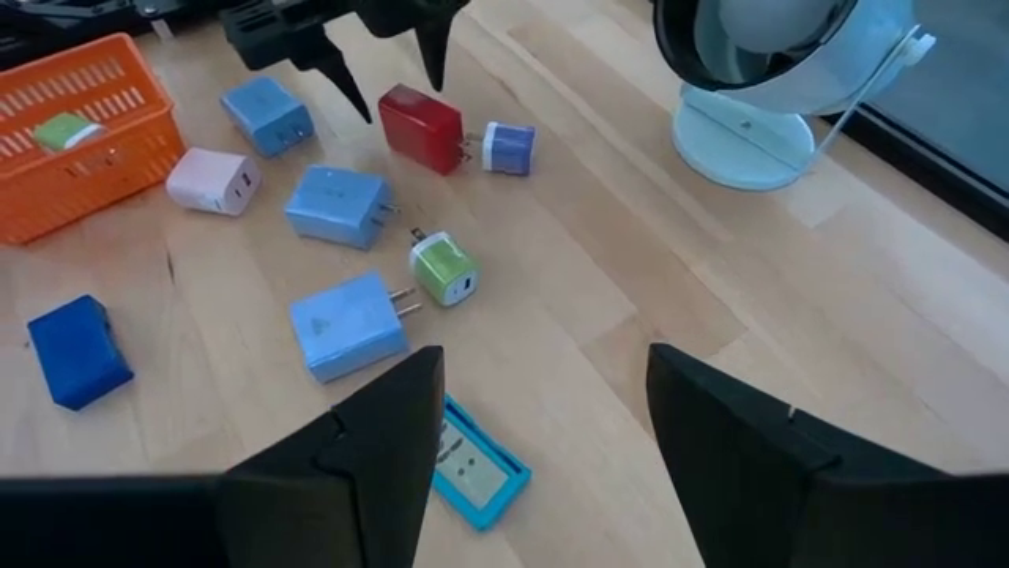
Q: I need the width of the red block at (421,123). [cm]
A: 4.5 centimeters
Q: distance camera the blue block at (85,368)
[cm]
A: 28.6 centimeters
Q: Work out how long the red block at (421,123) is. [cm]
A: 6.6 centimeters
